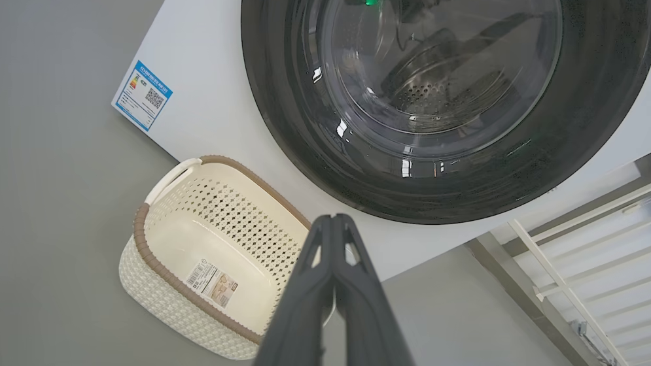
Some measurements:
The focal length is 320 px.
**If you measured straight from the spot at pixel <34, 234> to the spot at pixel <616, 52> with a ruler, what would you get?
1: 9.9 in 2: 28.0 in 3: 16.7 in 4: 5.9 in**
2

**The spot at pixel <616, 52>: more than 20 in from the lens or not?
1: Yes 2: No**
2

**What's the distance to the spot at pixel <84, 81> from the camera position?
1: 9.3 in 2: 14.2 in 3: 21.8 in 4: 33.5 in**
3

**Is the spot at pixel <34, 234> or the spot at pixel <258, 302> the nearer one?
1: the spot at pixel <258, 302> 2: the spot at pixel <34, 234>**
2

